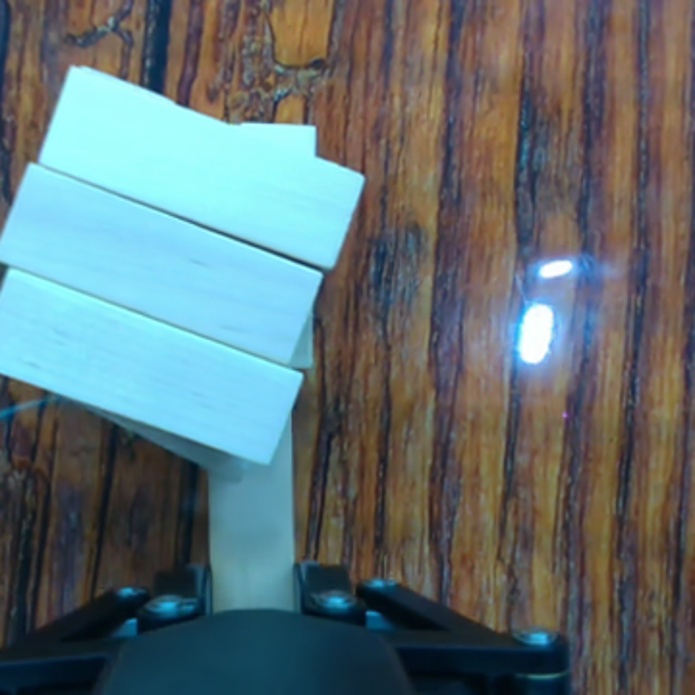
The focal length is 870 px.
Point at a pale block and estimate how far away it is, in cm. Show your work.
Position in the image: (64, 344)
Edges: (121, 415), (155, 321)
Apparent size = √((155 − 121)² + (415 − 321)²) = 100 px
True size ≈ 2.4 cm
Distance = focal length × true size ÷ apparent size = 870 × 2.4 ÷ 100 = 20.9 cm
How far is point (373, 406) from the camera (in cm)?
30.4
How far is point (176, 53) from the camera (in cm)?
29.7
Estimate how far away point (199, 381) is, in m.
0.211
